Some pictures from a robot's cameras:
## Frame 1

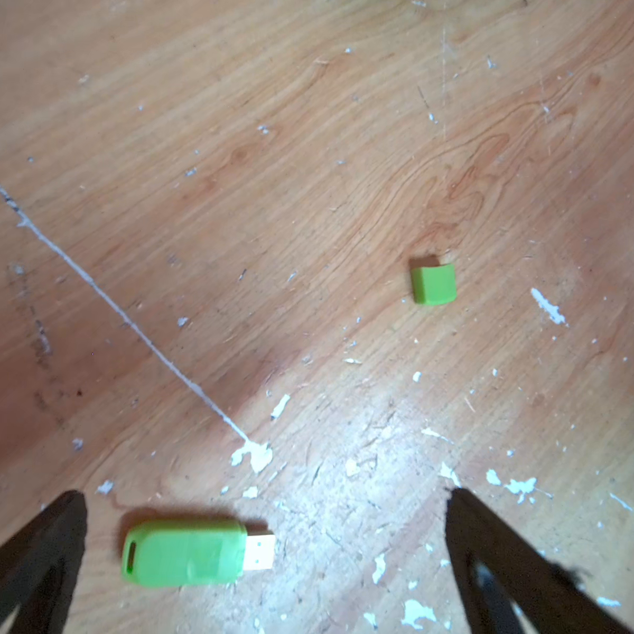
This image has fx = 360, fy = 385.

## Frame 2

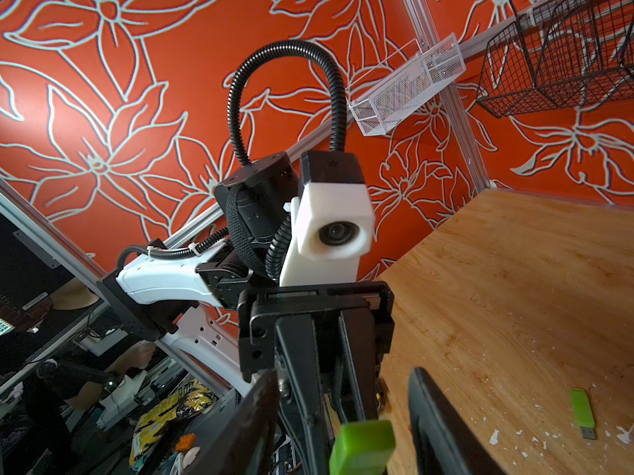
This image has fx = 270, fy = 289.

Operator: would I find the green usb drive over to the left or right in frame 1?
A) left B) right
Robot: A) left
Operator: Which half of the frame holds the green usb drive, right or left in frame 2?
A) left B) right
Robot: B) right
